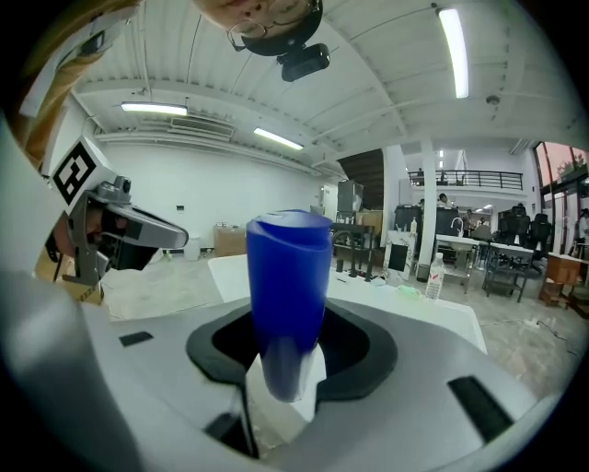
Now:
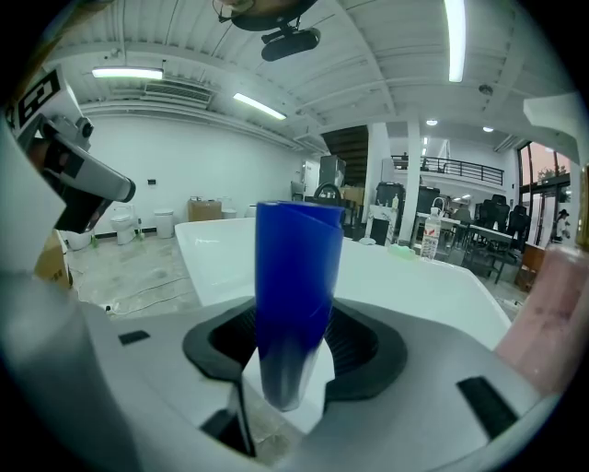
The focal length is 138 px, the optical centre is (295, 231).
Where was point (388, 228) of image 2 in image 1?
[407, 253]
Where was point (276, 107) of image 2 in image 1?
[293, 138]
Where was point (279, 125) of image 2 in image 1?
[297, 154]
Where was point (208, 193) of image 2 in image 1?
[233, 219]
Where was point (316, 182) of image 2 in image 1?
[334, 205]
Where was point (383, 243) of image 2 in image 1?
[402, 269]
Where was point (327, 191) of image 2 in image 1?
[345, 216]
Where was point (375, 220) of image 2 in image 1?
[393, 246]
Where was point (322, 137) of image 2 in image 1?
[339, 163]
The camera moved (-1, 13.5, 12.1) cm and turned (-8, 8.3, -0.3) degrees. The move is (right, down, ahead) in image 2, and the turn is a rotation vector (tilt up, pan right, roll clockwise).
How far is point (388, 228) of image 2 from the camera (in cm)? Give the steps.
In image 1: (407, 253)
Lens distortion: too large to triangulate
Depth ≈ 198.6 cm
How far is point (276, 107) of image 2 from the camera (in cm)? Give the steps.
In image 1: (293, 138)
Lens distortion: too large to triangulate
Depth ≈ 247.5 cm
